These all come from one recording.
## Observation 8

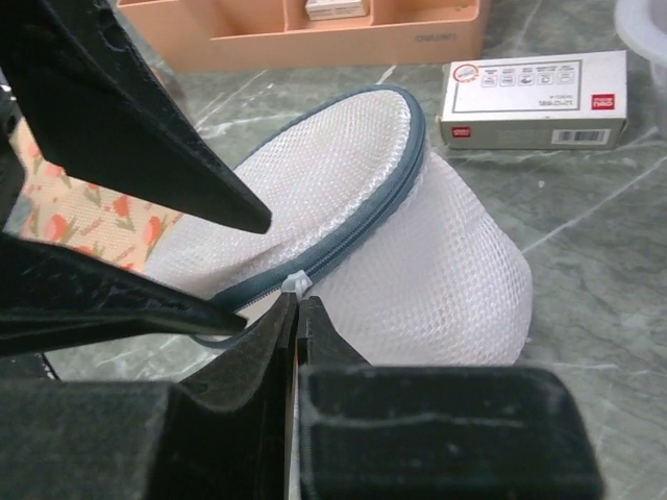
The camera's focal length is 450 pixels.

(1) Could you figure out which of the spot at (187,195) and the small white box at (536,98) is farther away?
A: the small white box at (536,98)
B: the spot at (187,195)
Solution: A
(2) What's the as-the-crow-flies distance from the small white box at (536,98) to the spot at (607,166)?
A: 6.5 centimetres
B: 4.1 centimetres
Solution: A
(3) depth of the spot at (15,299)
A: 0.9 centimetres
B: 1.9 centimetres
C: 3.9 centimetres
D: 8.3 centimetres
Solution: D
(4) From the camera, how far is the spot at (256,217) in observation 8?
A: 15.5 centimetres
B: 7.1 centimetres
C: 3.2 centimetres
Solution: A
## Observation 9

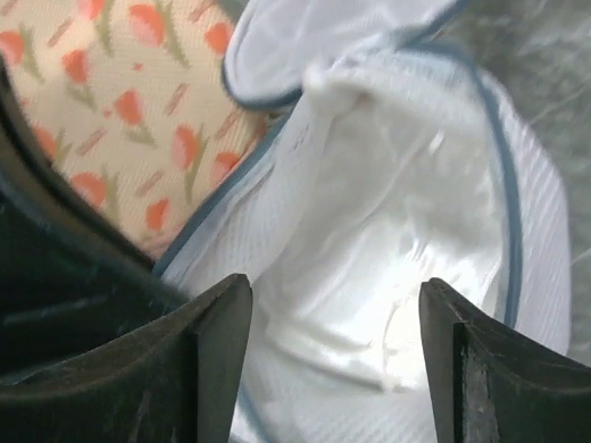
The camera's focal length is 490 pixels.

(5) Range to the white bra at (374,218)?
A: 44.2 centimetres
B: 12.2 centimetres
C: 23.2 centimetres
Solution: C
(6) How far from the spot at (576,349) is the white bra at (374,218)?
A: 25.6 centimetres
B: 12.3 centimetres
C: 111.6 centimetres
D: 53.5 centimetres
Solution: B
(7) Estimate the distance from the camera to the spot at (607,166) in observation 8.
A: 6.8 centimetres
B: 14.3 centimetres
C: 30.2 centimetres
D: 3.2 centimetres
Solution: C
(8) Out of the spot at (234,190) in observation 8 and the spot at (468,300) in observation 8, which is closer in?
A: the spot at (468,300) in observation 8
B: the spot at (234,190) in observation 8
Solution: B
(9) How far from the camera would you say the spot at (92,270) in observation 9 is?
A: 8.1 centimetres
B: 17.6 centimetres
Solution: B
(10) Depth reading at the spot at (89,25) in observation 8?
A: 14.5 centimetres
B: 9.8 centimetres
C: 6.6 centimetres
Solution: B
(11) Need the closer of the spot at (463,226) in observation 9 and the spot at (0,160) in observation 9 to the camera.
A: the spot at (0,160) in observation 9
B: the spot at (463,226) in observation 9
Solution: A
